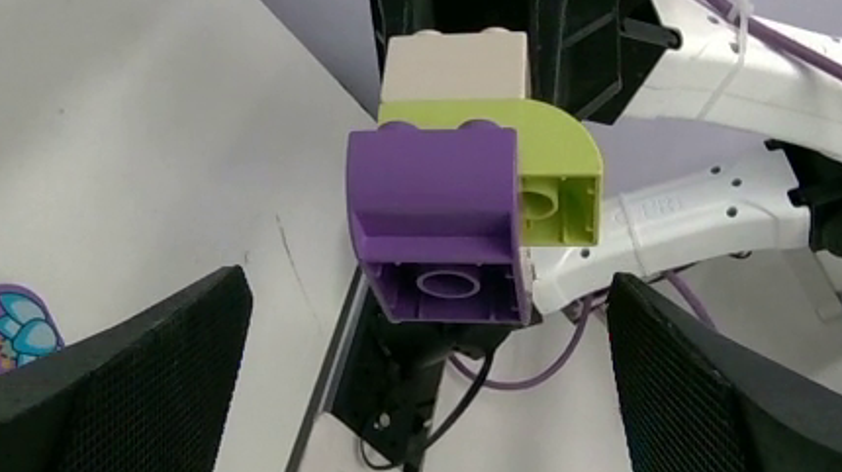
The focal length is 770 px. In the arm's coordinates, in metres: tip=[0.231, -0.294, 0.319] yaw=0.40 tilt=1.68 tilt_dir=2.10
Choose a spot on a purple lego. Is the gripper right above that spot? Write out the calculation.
Purple lego: pixel (431, 192)
Going straight down, the gripper lands at: (423, 284)
Gap right in the image ~ -0.015 m
Gap up in the image ~ 0.004 m
Image right, in the arm's axes = (cos(yaw), sin(yaw)) = (cos(0.40), sin(0.40)) = (0.921, 0.389)
Image up, in the arm's axes = (-sin(yaw), cos(yaw)) = (-0.389, 0.921)
Move = gap right * image right + gap up * image up = -0.015 * (0.921, 0.389) + 0.004 * (-0.389, 0.921) = (-0.015, -0.002) m
New position = tip + move = (0.231, -0.294) + (-0.015, -0.002) = (0.216, -0.296) m
Distance to move = sqrt((-0.015)**2 + (-0.002)**2) = 0.015 m
Lined up (within 0.02 m)? 0.015 < 0.02, so yes
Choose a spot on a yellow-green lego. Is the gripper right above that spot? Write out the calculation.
Yellow-green lego: pixel (559, 153)
Going straight down, the gripper lands at: (423, 284)
Gap right in the image ~ 0.006 m
Gap up in the image ~ 0.021 m
Image right, in the arm's axes = (cos(yaw), sin(yaw)) = (cos(0.40), sin(0.40)) = (0.921, 0.389)
Image up, in the arm's axes = (-sin(yaw), cos(yaw)) = (-0.389, 0.921)
Move = gap right * image right + gap up * image up = 0.006 * (0.921, 0.389) + 0.021 * (-0.389, 0.921) = (-0.003, 0.022) m
New position = tip + move = (0.231, -0.294) + (-0.003, 0.022) = (0.228, -0.272) m
Distance to move = sqrt((-0.003)**2 + 0.022**2) = 0.022 m
Lined up (within 0.02 m)? 0.022 >= 0.02, so no
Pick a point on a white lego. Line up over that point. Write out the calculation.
White lego: pixel (480, 65)
Going straight down, the gripper lands at: (423, 284)
Gap right in the image ~ -0.009 m, after correcting for the viewing angle (in raw pixels, the point is right of the landing spot)
Gap up in the image ~ 0.045 m
Image right, in the arm's axes = (cos(yaw), sin(yaw)) = (cos(0.40), sin(0.40)) = (0.921, 0.389)
Image up, in the arm's axes = (-sin(yaw), cos(yaw)) = (-0.389, 0.921)
Move = gap right * image right + gap up * image up = -0.009 * (0.921, 0.389) + 0.045 * (-0.389, 0.921) = (-0.026, 0.038) m
New position = tip + move = (0.231, -0.294) + (-0.026, 0.038) = (0.205, -0.256) m
Distance to move = sqrt((-0.026)**2 + 0.038**2) = 0.046 m
Lined up already (within 0.02 m)? 0.046 >= 0.02, so no
